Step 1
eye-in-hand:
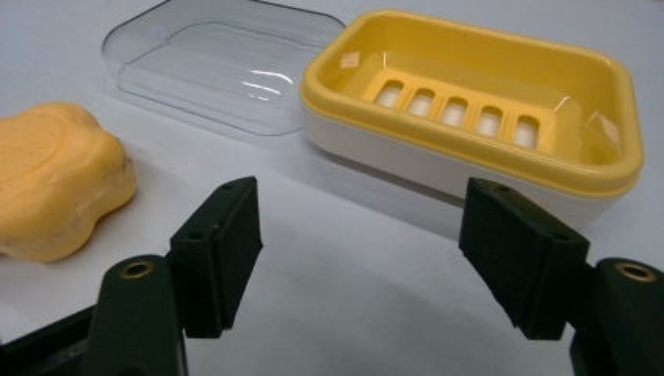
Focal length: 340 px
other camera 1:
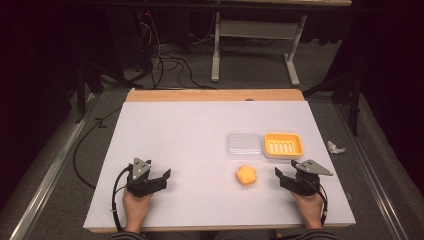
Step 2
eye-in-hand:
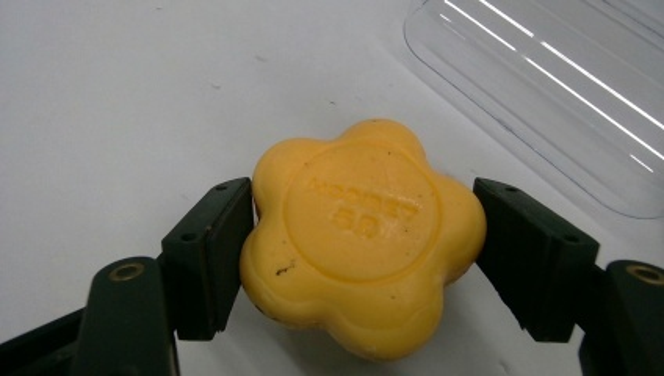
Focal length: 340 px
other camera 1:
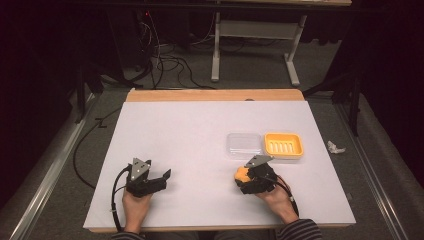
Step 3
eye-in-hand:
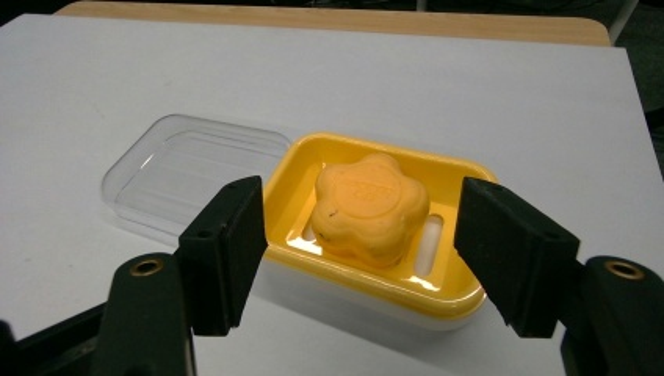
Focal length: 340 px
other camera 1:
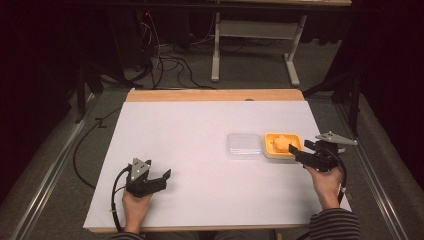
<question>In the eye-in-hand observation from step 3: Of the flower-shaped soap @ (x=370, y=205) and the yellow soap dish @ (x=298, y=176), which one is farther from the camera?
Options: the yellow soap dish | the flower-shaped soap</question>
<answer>the yellow soap dish</answer>
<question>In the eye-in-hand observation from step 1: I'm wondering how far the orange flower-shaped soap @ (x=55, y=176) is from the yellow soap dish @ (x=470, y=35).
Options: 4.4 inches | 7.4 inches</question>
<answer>7.4 inches</answer>
